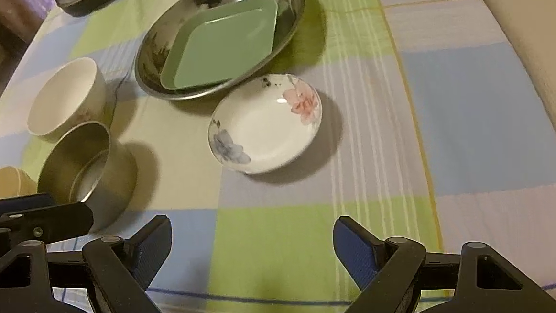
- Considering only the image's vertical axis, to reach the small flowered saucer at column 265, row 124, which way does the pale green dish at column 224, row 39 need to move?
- Down
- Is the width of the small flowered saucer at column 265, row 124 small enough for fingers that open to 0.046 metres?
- No
